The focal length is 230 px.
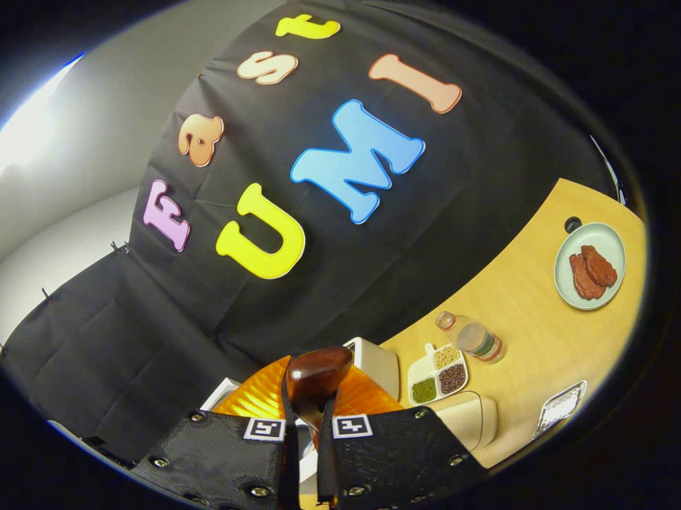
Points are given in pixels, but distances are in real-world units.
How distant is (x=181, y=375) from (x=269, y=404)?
123.9cm

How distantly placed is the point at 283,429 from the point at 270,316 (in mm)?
890

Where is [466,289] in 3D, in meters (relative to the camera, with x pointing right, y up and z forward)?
(0.393, -0.115, 0.622)

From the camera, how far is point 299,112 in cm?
61.7

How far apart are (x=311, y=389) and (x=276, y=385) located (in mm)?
22

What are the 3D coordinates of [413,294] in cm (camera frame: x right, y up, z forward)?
(26.7, -15.7, 77.9)

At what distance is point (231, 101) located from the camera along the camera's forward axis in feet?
2.04

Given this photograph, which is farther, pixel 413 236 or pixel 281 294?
pixel 281 294

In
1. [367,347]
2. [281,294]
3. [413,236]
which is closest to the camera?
[367,347]

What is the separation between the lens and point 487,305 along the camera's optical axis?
1.632 ft

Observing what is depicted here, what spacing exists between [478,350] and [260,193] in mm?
809

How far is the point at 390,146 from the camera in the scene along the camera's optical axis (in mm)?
613

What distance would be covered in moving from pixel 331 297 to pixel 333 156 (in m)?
0.56

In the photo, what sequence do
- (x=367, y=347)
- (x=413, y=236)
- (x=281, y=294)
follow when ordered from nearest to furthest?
1. (x=367, y=347)
2. (x=413, y=236)
3. (x=281, y=294)

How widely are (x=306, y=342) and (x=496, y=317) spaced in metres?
0.73

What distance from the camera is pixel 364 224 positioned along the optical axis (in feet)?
2.38

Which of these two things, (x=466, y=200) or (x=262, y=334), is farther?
(x=262, y=334)

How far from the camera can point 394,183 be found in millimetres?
660

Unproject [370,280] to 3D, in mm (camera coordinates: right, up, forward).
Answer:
(107, -99, 790)

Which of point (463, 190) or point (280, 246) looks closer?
point (463, 190)

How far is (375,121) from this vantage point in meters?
0.59

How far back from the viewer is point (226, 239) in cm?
80.3

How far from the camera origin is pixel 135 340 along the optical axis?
2.551 feet
